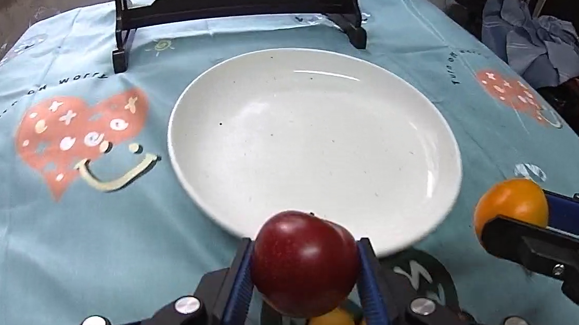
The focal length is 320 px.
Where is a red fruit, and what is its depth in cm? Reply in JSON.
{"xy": [305, 257], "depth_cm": 9.6}
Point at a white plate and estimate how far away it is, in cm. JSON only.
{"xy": [325, 133], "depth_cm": 30.3}
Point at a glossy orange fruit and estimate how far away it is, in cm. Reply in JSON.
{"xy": [518, 199], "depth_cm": 11.9}
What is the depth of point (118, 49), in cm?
34.2
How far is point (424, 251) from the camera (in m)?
0.236
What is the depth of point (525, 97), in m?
0.424
